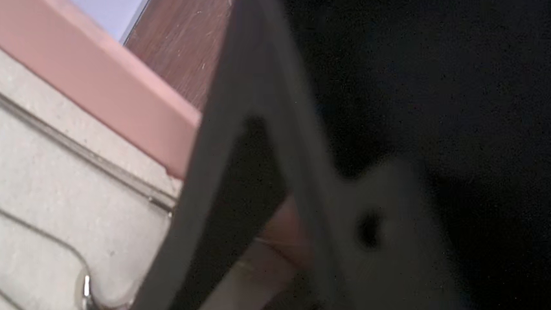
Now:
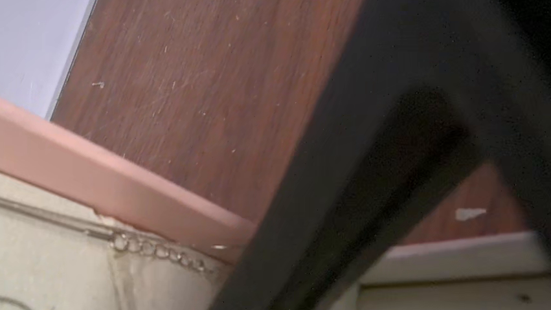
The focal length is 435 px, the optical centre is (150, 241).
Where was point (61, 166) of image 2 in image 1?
moved
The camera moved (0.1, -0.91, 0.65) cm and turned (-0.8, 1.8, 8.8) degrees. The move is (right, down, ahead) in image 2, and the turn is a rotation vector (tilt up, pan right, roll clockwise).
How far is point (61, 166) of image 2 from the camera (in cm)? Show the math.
Same point in image 1: it moved, so can't triangulate
Depth by eye ≈ 9.2 cm
